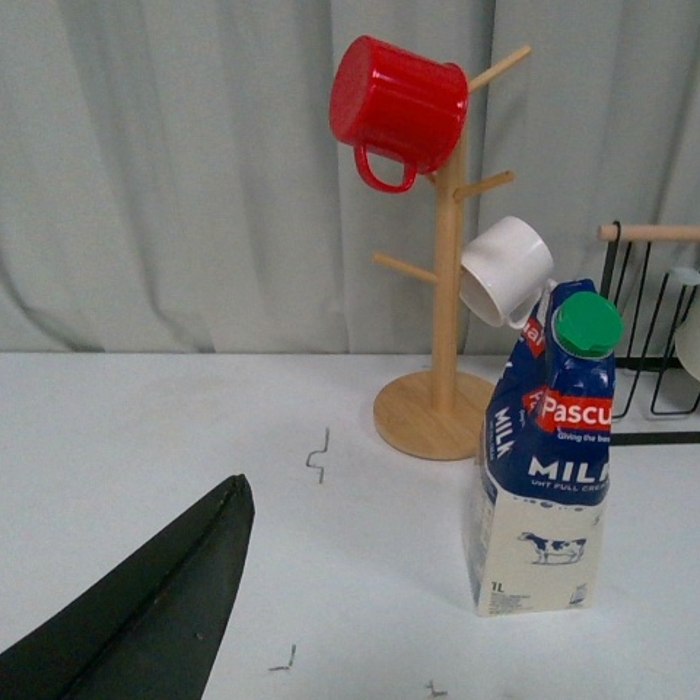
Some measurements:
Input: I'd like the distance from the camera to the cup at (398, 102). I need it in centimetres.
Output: 35.8
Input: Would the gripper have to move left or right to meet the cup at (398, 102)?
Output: left
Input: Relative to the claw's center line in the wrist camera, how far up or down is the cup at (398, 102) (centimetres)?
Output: up: 2.7
